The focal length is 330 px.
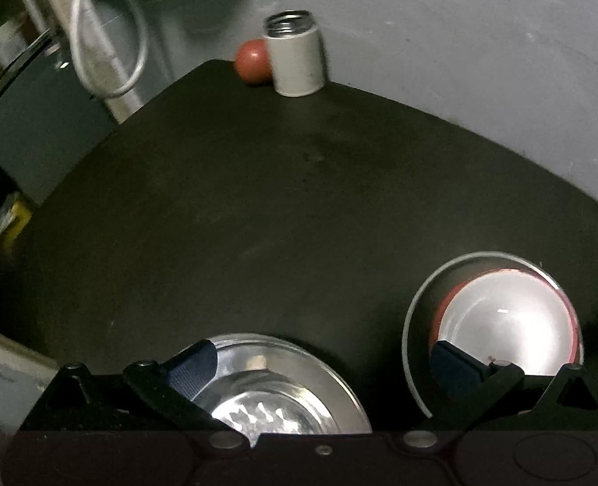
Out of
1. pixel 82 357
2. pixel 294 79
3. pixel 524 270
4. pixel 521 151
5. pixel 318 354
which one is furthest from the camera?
pixel 294 79

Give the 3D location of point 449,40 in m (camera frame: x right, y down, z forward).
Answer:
(0.148, -0.212, 0.270)

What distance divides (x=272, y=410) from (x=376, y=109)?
339 mm

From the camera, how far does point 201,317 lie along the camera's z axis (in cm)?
27.0

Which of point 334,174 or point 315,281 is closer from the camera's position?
point 315,281

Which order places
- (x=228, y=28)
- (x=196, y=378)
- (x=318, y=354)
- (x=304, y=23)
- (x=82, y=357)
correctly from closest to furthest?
1. (x=196, y=378)
2. (x=318, y=354)
3. (x=82, y=357)
4. (x=304, y=23)
5. (x=228, y=28)

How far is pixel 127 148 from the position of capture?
430 mm

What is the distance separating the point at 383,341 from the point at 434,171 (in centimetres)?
17.9

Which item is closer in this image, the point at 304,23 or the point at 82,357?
the point at 82,357

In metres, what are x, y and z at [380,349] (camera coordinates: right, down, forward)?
(0.059, 0.077, 0.230)

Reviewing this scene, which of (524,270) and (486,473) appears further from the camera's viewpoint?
(524,270)

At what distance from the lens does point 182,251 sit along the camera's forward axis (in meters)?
0.31

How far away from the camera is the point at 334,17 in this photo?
0.33 meters

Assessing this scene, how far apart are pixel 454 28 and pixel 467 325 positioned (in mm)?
282

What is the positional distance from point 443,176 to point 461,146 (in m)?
0.06

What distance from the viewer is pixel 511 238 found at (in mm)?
255

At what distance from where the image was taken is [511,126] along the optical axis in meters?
0.29

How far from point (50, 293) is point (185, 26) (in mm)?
509

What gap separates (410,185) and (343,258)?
0.10 metres

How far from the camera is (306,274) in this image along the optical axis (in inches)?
10.75

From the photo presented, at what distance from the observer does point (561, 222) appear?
0.827 feet

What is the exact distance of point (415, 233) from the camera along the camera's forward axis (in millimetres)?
275

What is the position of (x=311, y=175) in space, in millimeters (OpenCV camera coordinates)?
(12, -67, 330)
